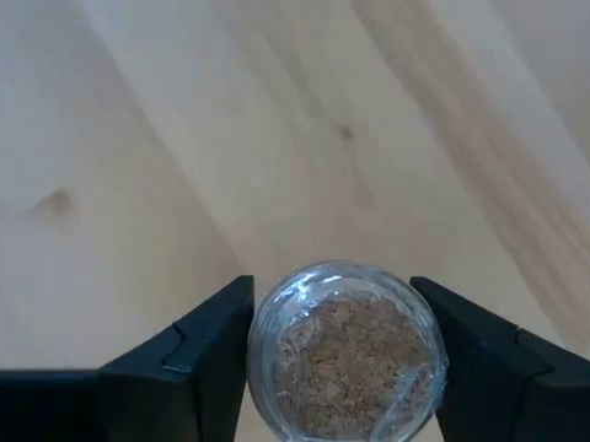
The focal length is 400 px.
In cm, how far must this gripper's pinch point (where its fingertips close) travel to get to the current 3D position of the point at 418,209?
6.8

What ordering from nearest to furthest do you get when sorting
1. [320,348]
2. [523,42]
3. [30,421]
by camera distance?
1. [30,421]
2. [320,348]
3. [523,42]

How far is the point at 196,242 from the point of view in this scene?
0.16 meters

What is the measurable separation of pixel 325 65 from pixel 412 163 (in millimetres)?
53

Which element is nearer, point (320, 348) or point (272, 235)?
point (320, 348)

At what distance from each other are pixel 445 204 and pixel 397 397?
0.10m

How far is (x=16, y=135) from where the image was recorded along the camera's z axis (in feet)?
0.54

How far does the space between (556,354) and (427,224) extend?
3.85 inches

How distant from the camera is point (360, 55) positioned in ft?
0.52

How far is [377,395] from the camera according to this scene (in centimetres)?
7.1

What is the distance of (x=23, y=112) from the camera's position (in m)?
0.16

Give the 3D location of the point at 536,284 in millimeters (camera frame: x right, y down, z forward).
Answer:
(97, 25, 158)

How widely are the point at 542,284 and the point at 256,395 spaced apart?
0.440 feet

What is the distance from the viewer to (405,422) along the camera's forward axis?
7.2 centimetres

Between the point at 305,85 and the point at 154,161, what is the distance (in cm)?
6.9

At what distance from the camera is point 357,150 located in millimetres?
160

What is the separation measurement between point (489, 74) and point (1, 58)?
0.20m

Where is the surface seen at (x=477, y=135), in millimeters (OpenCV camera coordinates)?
(73, -34, 158)

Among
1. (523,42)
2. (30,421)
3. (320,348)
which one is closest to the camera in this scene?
(30,421)

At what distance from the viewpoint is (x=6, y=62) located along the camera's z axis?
0.537 feet

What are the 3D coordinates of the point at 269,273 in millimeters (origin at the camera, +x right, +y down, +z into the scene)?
(-10, 21, 161)

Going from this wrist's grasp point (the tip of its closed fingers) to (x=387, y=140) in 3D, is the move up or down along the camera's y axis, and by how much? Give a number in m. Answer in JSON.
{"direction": "up", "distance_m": 0.052}

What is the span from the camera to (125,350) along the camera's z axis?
164 mm

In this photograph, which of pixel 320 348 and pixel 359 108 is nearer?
pixel 320 348

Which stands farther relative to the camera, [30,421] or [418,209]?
[418,209]

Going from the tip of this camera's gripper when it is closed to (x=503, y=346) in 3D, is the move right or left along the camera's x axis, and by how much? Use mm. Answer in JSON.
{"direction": "right", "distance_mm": 25}

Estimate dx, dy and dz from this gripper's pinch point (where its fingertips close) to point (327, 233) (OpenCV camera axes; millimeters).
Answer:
(3, -15, 51)
